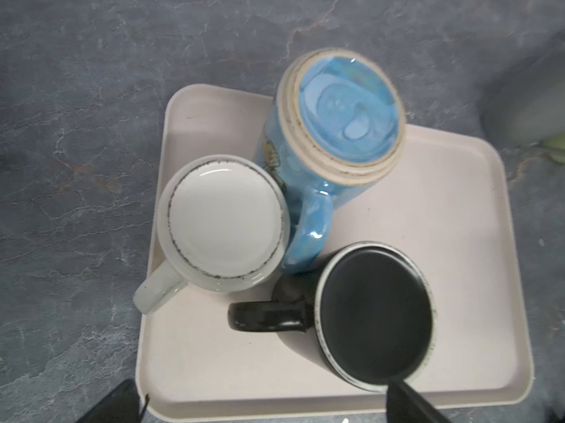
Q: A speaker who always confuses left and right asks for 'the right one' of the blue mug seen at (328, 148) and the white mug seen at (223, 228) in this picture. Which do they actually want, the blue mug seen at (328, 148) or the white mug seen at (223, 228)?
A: the white mug
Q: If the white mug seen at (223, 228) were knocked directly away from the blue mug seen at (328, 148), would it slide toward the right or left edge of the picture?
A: left
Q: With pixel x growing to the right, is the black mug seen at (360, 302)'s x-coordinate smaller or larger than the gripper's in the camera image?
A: larger
